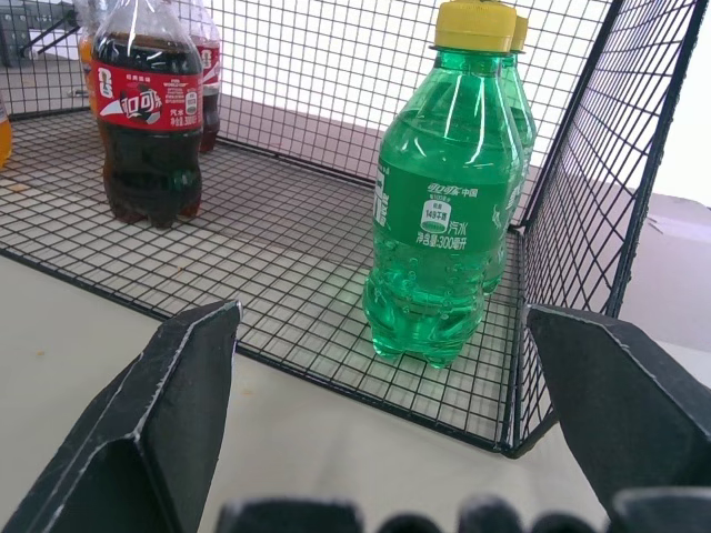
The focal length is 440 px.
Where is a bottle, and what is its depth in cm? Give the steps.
Location: (450, 150)
Opposite edges: (379, 173), (509, 190)
Span in the image = √((509 − 379)² + (190 − 173)²) = 131 px
Physical span ≈ 5.5 cm
Depth = focal length × physical span / span in the image = 440 × 5.5 / 131 = 18.5 cm
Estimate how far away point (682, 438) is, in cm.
6.0
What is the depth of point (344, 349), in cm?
22.4
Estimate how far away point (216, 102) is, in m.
0.410
